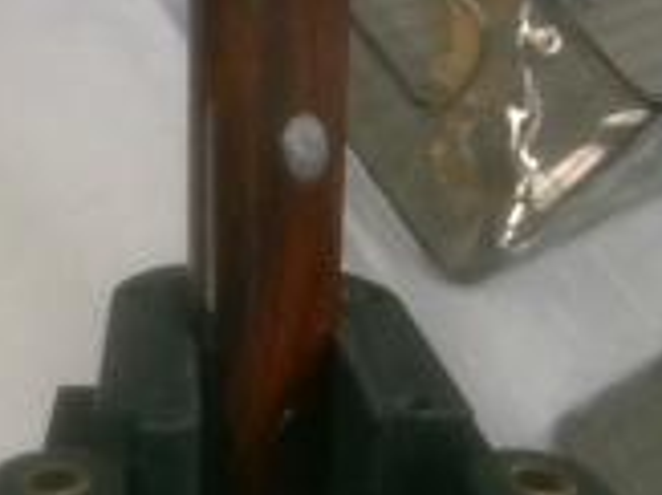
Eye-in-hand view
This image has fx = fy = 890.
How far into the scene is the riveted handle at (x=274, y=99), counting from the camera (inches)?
3.0 inches
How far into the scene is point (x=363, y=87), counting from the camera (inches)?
9.5 inches
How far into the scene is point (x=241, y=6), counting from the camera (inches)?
2.9 inches
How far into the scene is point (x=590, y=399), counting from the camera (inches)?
9.6 inches
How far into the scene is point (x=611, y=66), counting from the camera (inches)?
7.4 inches
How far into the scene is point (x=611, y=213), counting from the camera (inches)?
10.7 inches
